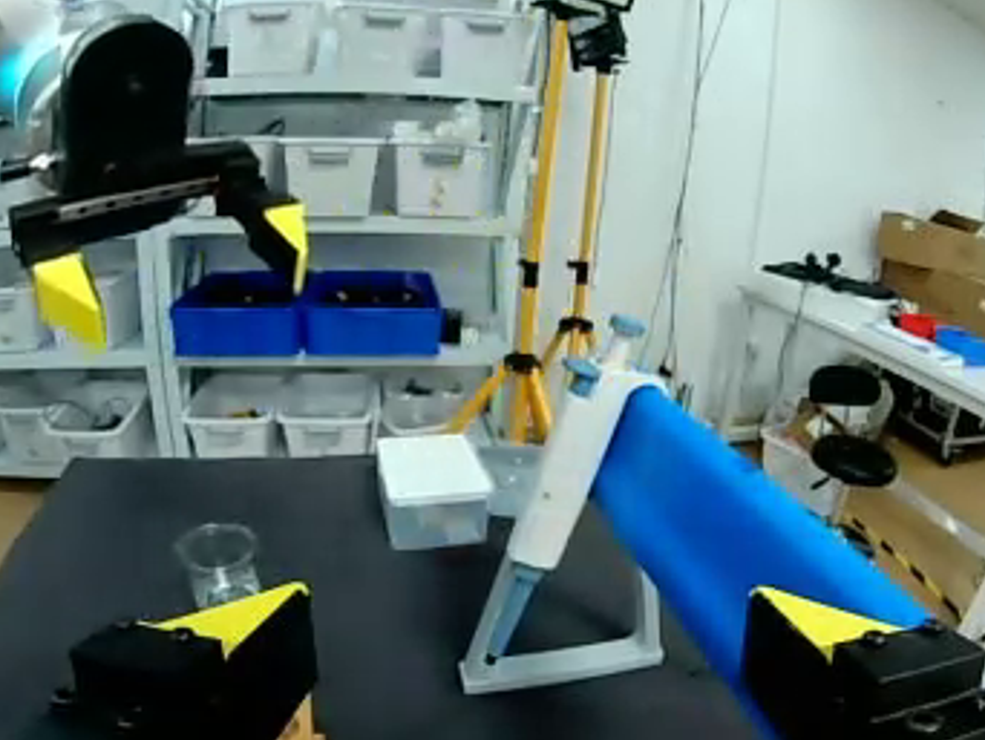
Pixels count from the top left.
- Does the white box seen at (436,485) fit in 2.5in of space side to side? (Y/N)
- N.
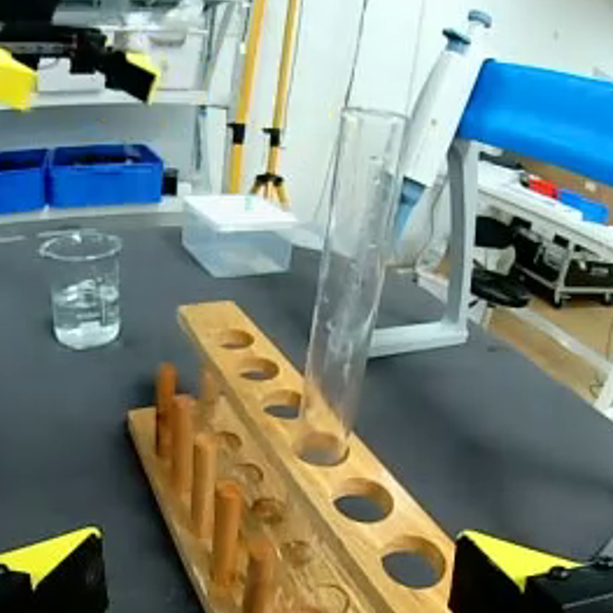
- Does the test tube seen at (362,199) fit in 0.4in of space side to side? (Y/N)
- N.
